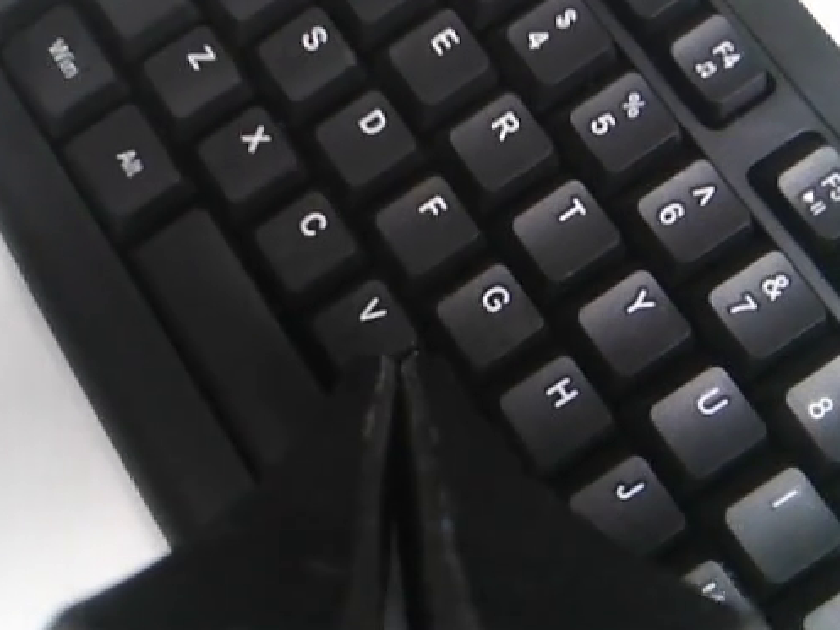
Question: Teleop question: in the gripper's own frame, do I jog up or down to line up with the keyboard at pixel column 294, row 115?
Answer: Move the gripper up.

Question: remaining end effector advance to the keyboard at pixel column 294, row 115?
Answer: About 48 mm, forward only.

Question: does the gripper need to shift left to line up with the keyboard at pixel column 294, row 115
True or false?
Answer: True

